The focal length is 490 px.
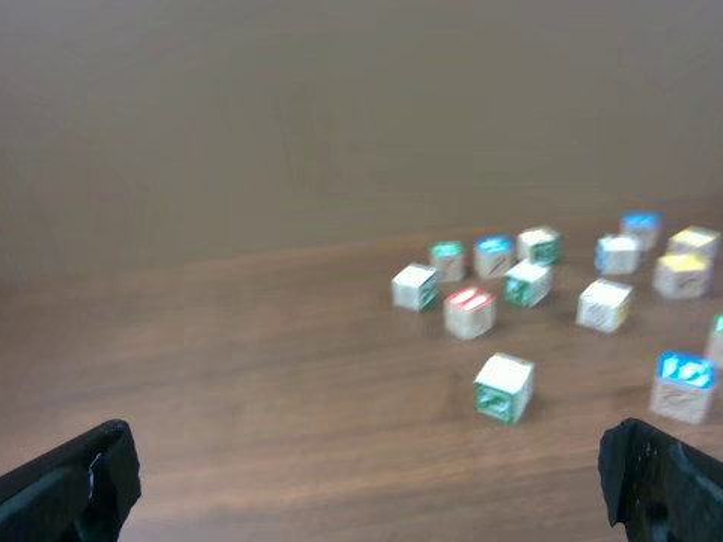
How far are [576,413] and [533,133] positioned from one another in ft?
1.232

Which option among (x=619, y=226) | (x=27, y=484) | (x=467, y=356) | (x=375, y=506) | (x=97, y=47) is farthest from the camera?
(x=619, y=226)

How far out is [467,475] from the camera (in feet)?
0.985

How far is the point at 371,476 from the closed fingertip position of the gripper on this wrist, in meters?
0.234

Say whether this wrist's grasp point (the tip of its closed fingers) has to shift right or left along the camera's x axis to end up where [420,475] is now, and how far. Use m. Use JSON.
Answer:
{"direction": "right", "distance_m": 0.035}

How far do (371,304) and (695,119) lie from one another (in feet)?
1.556

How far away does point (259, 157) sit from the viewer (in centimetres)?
58.5

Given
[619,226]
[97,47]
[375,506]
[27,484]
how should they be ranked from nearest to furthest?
[27,484] → [375,506] → [97,47] → [619,226]

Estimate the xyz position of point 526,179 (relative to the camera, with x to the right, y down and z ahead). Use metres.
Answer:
(0.210, -0.116, 0.615)

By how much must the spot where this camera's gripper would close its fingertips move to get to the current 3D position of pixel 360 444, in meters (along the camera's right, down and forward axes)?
(-0.003, 0.085, 0.238)

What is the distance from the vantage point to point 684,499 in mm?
72

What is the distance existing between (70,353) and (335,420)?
0.957ft

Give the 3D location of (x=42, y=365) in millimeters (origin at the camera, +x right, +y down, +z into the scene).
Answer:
(-299, 88, 466)

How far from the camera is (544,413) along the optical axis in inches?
13.30

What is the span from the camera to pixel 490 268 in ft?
1.666

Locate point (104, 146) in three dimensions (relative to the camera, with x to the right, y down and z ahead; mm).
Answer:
(-294, -143, 569)

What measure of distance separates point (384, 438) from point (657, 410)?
0.187m

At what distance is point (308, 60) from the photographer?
1.772 ft

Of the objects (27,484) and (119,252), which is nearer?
(27,484)

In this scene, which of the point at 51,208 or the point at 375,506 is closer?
the point at 375,506

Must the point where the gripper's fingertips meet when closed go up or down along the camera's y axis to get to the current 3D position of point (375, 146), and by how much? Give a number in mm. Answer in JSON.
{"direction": "up", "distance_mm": 183}

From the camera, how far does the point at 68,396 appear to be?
0.419 m

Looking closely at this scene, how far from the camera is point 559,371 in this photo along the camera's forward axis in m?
0.373

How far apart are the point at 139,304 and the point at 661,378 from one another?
50.6 centimetres

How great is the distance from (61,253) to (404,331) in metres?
0.462

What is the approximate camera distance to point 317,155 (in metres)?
0.588
